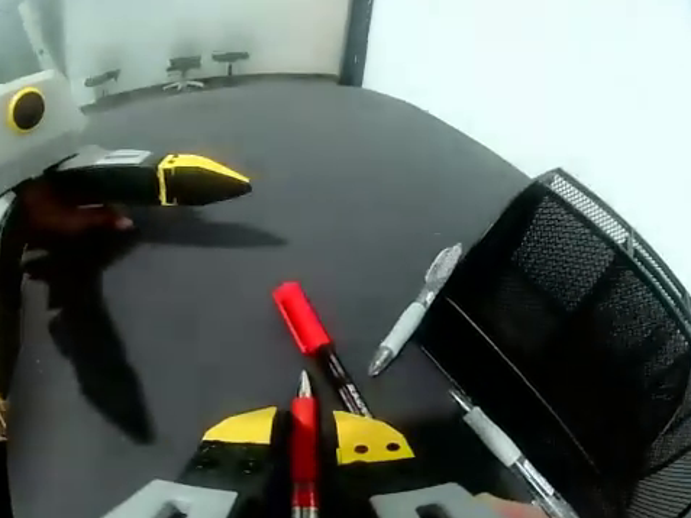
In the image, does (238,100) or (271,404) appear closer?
(271,404)

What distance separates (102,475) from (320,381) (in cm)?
12.1

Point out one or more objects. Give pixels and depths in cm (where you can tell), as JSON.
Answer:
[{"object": "white pen", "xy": [496, 440], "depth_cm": 12.3}, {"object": "silver-grey pen", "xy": [415, 310], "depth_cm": 17.8}, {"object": "red-capped marker", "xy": [317, 340], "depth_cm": 14.9}, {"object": "holder", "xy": [603, 359]}, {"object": "red pen", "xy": [304, 497]}]

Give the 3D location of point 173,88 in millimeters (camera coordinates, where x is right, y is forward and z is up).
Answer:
(-402, 572, 424)

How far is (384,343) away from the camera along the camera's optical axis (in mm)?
160

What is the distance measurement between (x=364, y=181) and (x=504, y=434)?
0.26 m

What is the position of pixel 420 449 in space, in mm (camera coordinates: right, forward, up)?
(39, 123, -90)

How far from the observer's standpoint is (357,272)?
20.6cm

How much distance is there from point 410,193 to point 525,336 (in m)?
0.18

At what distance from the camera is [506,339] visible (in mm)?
178

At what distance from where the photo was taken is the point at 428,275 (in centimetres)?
21.4

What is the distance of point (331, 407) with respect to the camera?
0.13 metres

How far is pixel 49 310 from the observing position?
12.8 cm

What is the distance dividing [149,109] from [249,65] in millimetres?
310

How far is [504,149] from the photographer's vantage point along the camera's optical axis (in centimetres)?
49.7

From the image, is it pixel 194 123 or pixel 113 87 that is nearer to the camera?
pixel 194 123

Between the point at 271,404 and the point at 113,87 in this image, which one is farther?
the point at 113,87

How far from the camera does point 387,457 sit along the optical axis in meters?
0.07
